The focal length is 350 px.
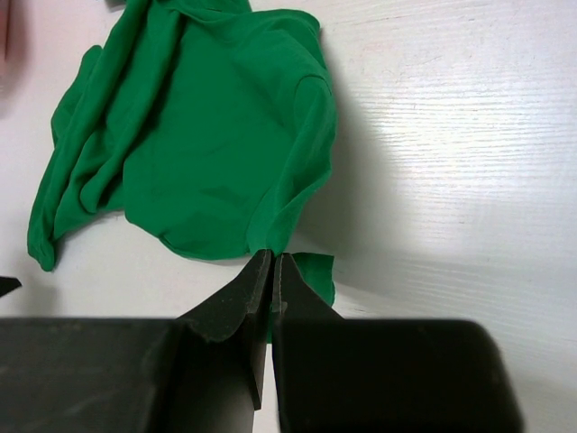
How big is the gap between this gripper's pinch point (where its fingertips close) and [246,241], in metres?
0.167

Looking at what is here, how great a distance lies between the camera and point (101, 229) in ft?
1.401

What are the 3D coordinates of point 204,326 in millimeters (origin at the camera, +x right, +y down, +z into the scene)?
(-18, 22, 73)

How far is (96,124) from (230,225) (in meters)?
0.230

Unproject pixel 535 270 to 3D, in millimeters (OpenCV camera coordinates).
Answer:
(156, 30, 220)

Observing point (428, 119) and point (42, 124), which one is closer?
point (428, 119)

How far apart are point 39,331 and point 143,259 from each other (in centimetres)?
38.2

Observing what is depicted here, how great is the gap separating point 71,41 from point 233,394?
56.4 cm

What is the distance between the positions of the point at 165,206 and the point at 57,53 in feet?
1.060

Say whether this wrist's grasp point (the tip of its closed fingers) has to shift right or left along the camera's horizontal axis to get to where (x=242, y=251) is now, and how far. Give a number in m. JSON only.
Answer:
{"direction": "left", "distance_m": 0.035}

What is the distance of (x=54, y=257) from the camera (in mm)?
464

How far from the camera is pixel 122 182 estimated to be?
0.391 m

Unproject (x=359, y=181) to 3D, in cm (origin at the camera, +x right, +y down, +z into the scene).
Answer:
(5.5, -3.1, 27.7)

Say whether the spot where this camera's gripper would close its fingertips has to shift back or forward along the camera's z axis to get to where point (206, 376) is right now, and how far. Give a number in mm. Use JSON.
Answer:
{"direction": "back", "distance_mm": 97}

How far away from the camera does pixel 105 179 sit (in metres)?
0.385

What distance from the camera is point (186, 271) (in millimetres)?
359

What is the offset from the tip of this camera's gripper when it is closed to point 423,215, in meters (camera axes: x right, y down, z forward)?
(0.103, -0.021, 0.104)

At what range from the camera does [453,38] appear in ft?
0.812

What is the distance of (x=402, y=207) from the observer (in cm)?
26.0

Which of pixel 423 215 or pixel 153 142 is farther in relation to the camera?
pixel 153 142

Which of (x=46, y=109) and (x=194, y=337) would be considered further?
(x=46, y=109)

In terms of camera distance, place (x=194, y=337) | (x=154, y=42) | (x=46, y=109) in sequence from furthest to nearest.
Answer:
(x=46, y=109) → (x=154, y=42) → (x=194, y=337)

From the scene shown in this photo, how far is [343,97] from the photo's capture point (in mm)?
285

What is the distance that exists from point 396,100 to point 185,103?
0.703ft

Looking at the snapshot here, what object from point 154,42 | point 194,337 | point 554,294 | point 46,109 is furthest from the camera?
point 46,109

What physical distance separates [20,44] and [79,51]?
6.22 inches

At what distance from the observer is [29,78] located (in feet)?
1.698
